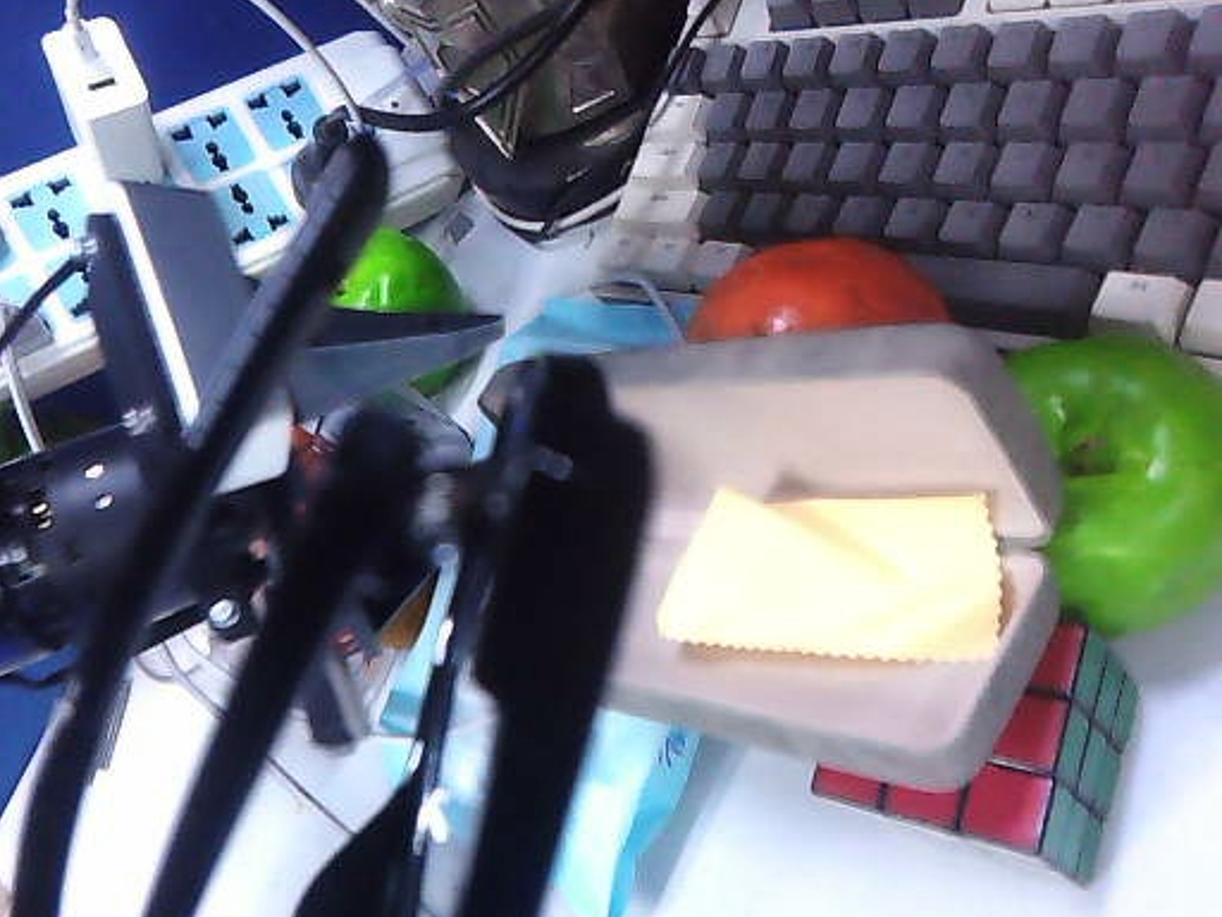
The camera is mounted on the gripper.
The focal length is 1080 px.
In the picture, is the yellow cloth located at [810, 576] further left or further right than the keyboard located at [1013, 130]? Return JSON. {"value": "left"}
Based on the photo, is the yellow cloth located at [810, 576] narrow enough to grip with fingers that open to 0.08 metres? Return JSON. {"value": true}
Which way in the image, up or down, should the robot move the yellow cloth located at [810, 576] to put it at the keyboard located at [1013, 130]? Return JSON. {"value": "up"}
